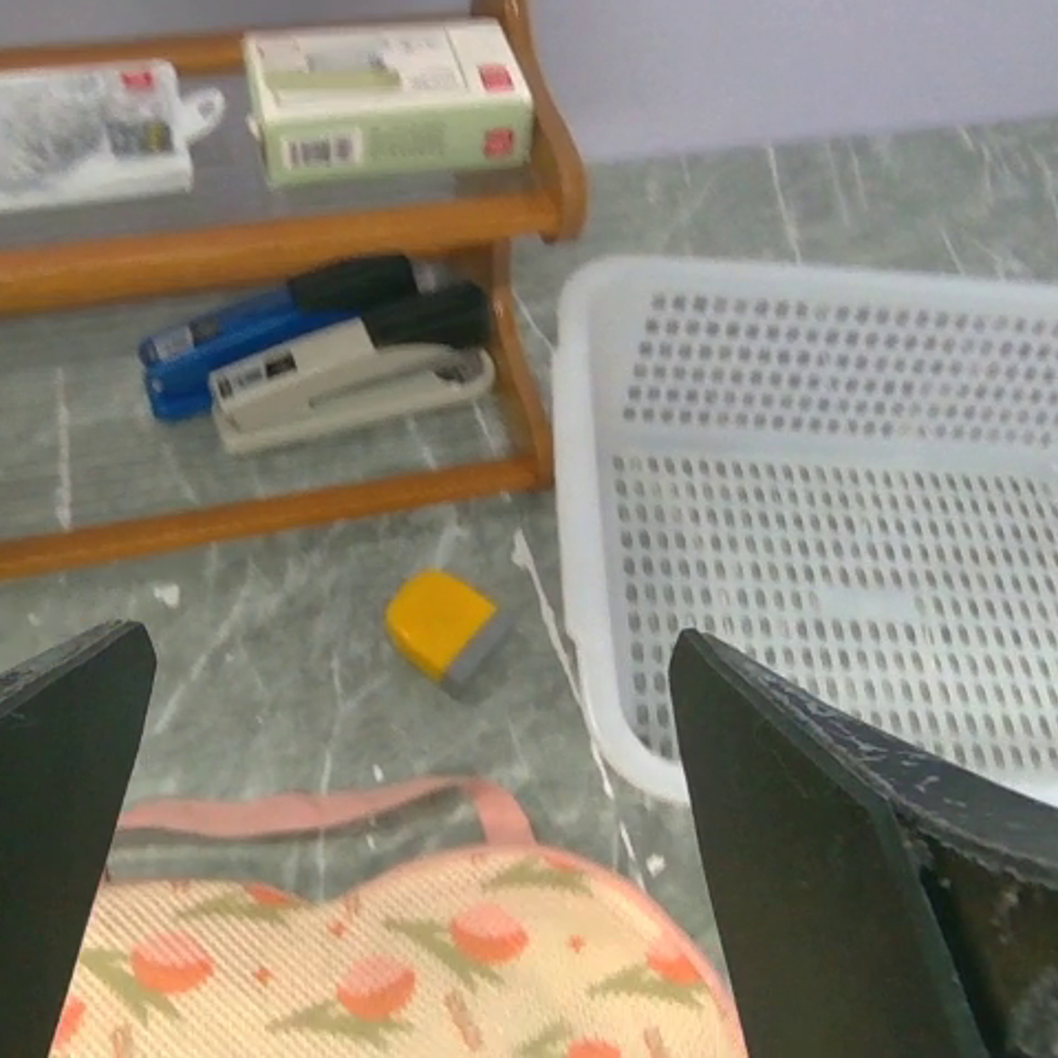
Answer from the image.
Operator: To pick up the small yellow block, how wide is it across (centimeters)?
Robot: 5.4
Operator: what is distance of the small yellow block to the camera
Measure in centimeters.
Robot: 44.3
